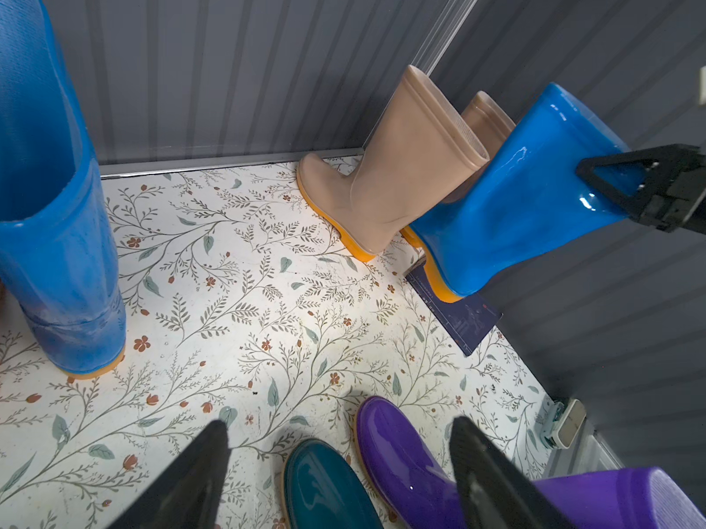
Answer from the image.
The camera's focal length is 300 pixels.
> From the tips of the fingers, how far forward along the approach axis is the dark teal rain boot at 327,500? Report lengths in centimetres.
approx. 10.3 centimetres
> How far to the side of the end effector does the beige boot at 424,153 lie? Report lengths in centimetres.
right 12.0 centimetres
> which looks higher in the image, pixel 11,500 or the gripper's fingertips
the gripper's fingertips
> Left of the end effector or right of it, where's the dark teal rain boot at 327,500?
left
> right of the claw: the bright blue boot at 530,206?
yep
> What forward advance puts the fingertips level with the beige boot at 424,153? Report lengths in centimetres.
approx. 36.5 centimetres
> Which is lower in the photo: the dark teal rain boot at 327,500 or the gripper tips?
the dark teal rain boot at 327,500
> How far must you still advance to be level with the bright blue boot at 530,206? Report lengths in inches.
approx. 12.1 inches
